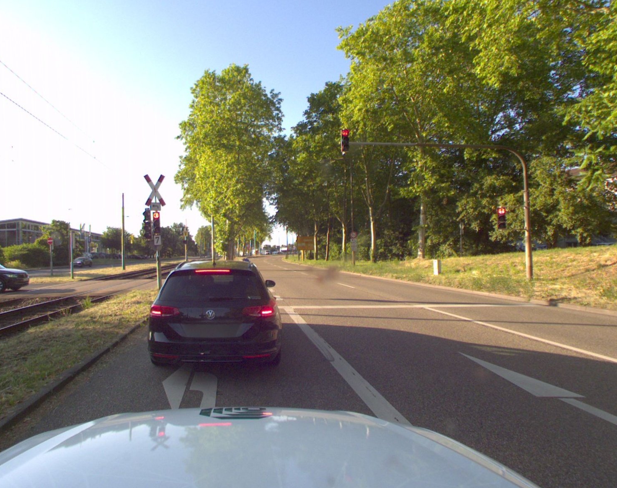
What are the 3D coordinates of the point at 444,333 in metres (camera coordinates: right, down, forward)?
(2.45, 1.67, 8.32)

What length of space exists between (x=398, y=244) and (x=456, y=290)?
35.6 meters

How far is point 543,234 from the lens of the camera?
1222 inches

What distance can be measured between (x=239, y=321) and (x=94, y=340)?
308 centimetres

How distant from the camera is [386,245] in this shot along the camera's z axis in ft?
183

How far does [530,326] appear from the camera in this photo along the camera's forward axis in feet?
30.5

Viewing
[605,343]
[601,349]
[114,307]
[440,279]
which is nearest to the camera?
[601,349]

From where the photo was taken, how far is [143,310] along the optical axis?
9732 millimetres

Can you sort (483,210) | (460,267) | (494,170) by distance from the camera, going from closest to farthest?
(460,267), (483,210), (494,170)

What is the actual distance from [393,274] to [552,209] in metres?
11.6

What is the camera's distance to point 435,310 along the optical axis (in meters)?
11.6

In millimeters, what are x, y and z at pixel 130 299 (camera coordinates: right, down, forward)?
(-5545, 1718, 11763)

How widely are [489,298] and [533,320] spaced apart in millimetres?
4924

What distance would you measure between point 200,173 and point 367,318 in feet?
116

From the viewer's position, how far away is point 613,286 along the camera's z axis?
1414cm

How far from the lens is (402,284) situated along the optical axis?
21360 mm

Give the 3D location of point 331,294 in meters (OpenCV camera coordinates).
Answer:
(0.70, 1.88, 15.72)

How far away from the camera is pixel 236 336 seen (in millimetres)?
4704

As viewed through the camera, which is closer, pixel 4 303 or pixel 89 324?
pixel 89 324

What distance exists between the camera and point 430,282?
68.1 ft

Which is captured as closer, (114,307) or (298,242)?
(114,307)

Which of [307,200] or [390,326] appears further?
[307,200]

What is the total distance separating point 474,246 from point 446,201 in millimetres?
4380
